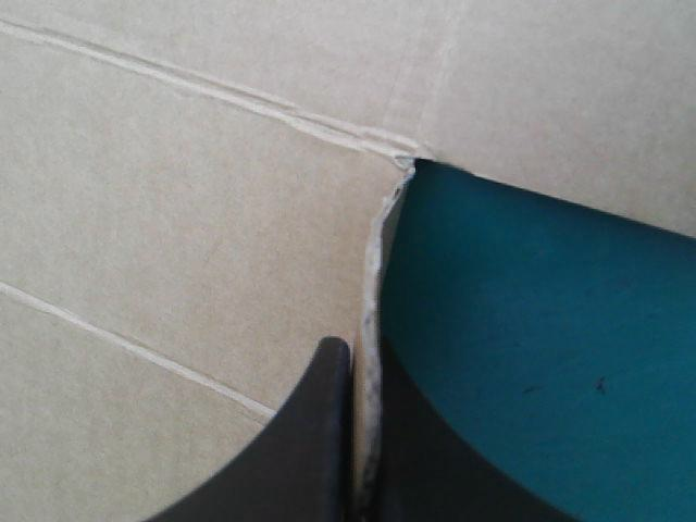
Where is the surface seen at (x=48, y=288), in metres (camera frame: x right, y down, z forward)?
(-0.121, 0.022, 0.220)

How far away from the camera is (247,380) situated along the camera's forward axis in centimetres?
19.9

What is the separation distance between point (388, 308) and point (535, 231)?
0.167 feet

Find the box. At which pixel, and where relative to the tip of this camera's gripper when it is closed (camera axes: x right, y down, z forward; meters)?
[196,196], offset (-0.052, -0.045, 0.059)

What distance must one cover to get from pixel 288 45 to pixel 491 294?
9.2 cm

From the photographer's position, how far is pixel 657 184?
132 mm

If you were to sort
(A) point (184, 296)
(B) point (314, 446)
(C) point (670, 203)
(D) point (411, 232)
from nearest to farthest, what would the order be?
(B) point (314, 446)
(C) point (670, 203)
(D) point (411, 232)
(A) point (184, 296)

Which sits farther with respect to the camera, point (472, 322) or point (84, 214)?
point (84, 214)

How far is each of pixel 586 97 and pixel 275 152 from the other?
0.286 ft

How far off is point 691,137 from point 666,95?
0.012 meters

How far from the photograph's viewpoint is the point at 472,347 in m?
0.164

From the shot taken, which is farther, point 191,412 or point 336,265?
point 191,412

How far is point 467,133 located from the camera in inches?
5.63

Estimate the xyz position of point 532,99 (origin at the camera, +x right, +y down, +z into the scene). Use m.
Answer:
(0.046, -0.034, 0.135)

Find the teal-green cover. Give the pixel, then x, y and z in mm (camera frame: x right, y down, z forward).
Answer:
(522, 327), at (51, 27, 156)

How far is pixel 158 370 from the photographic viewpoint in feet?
0.701

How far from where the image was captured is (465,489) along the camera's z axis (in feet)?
0.216

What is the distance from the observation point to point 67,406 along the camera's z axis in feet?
0.787

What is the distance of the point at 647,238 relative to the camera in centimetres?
13.7
